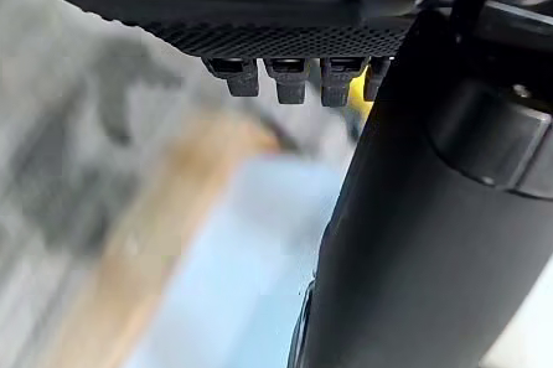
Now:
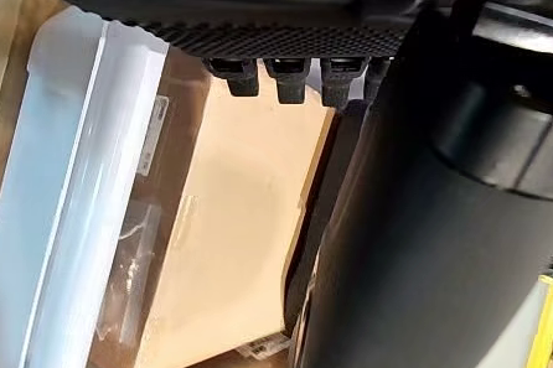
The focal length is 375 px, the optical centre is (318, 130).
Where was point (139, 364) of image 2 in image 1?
out of view
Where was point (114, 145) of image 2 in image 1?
hidden
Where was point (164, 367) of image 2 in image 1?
out of view
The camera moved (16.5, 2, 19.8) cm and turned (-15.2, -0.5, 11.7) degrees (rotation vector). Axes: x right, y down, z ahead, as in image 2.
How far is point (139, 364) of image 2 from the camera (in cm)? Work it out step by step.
In image 1: out of view, so can't triangulate
Depth: about 31.7 cm
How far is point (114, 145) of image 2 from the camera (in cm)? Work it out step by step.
In image 1: hidden, so can't triangulate
Depth: about 20.0 cm
